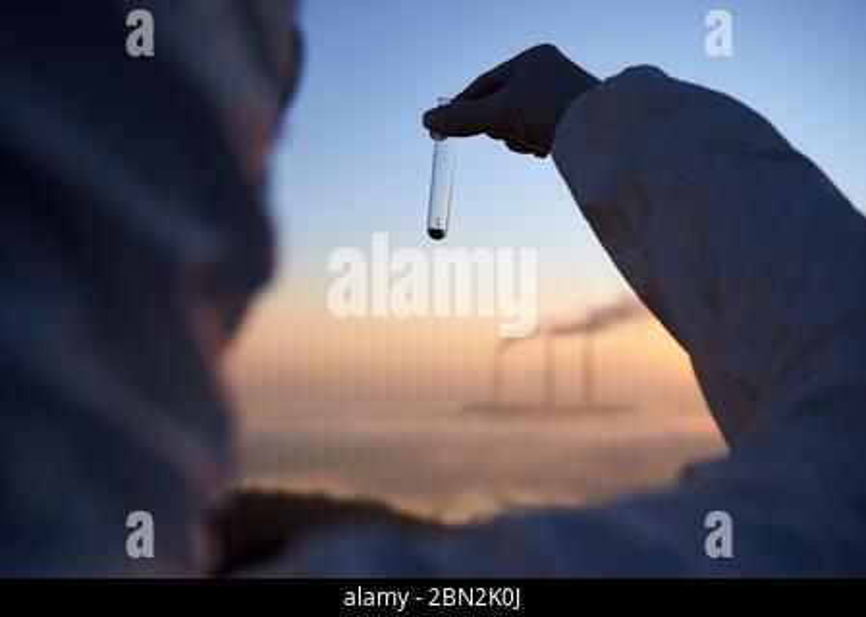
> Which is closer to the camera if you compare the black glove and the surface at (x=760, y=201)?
surface at (x=760, y=201)
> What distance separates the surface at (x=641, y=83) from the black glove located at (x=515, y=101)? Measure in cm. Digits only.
21.5
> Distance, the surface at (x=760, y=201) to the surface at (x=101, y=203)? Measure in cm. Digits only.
45.1
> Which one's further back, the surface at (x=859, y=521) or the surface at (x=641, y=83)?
surface at (x=641, y=83)
